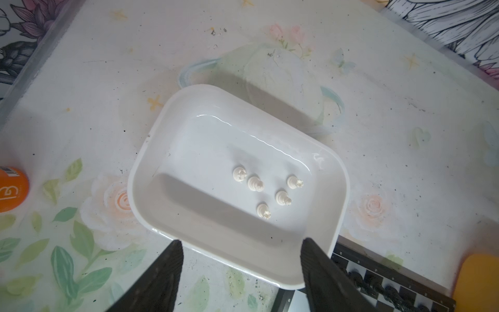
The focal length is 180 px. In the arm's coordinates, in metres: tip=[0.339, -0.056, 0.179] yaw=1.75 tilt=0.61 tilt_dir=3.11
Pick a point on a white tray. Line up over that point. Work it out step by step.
White tray: pixel (210, 134)
Going straight down, the gripper lands at: (224, 203)
Gap right in the image ≈ -0.022 m
Gap up in the image ≈ 0.094 m
Image right, in the arm's axes = (cos(yaw), sin(yaw)) = (cos(1.75), sin(1.75)) = (-0.178, 0.984)
Image up, in the arm's axes = (-sin(yaw), cos(yaw)) = (-0.984, -0.178)
Move = gap right × image right + gap up × image up = -0.022 × (-0.178, 0.984) + 0.094 × (-0.984, -0.178) = (-0.089, -0.038) m
Target = tip + move = (0.339, -0.056) + (-0.089, -0.038) = (0.250, -0.094) m
Length of the move = √((-0.089)² + (-0.038)²) = 0.097 m
Lined up before the move (within 0.02 m)? 0.097 ≥ 0.02, so no
